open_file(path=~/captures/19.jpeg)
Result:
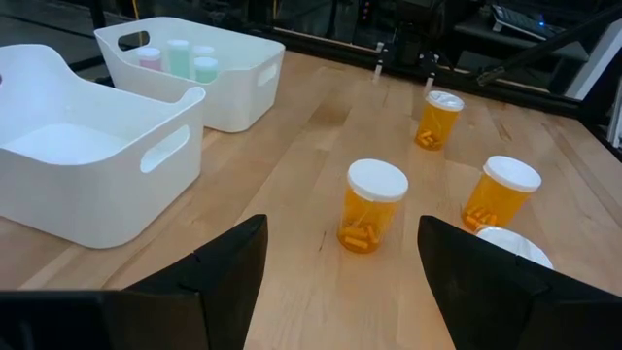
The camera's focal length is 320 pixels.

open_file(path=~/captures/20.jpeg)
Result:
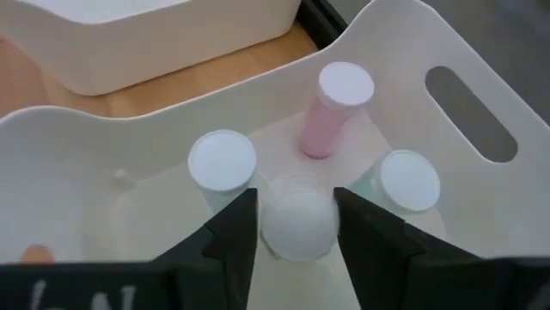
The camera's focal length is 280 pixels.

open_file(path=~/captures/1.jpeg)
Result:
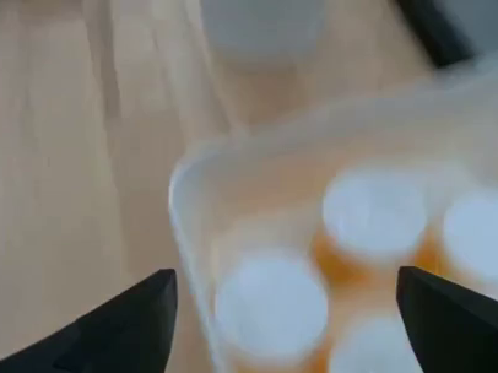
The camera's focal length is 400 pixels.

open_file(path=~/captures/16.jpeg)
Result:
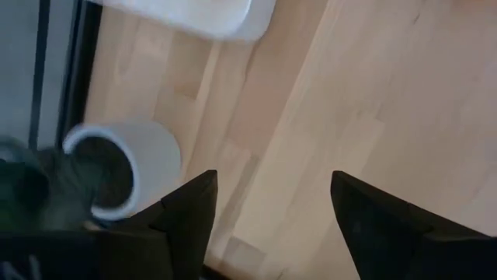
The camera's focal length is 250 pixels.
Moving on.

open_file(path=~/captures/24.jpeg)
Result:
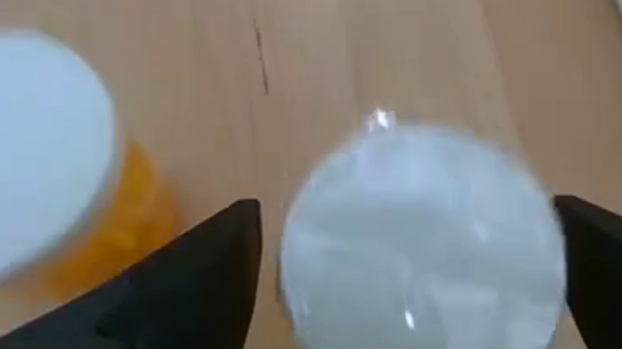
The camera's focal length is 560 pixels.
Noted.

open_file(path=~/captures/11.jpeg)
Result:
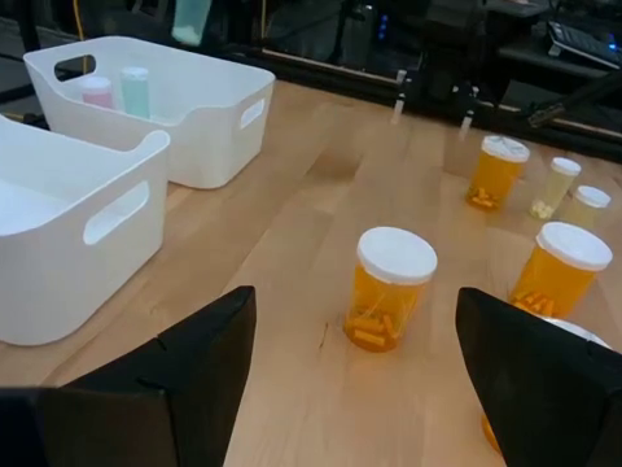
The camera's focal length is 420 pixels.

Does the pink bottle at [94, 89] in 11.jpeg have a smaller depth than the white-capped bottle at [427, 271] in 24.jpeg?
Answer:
Nope.
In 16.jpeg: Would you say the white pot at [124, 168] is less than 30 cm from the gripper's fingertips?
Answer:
Yep.
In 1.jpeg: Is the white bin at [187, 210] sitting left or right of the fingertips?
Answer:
Left.
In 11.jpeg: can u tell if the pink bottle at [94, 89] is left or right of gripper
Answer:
Left.
